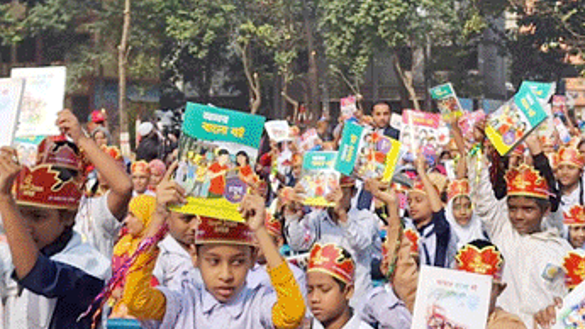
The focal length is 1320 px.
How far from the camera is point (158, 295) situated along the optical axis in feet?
14.4

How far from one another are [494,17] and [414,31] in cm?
512

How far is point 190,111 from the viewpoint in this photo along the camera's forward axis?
449 centimetres

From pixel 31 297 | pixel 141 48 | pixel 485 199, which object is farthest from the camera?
pixel 141 48

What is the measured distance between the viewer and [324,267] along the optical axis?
17.6 feet

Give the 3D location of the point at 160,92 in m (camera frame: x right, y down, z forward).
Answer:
(-5.14, -2.80, 51.28)

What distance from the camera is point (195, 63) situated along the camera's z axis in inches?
1962

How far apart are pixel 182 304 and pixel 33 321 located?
0.57 m

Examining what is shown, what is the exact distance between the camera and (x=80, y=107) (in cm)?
5289

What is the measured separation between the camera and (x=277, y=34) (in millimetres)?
43837

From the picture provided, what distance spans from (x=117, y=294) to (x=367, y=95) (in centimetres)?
5066

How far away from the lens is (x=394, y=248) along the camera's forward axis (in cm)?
644

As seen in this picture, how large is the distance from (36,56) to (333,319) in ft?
149

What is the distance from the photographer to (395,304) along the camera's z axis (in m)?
6.22

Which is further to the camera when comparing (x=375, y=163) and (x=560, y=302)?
(x=375, y=163)

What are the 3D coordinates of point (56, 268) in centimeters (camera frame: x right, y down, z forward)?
(-73, 32, 403)

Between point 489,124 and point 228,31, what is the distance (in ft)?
121

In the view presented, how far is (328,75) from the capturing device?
162ft

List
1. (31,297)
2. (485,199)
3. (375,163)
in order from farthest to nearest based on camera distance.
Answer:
1. (375,163)
2. (485,199)
3. (31,297)

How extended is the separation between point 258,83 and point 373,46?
5.66 m

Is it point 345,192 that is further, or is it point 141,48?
point 141,48

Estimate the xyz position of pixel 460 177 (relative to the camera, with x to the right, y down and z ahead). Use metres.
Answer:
(1.17, 0.09, 9.18)

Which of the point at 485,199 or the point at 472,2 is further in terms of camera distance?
the point at 472,2
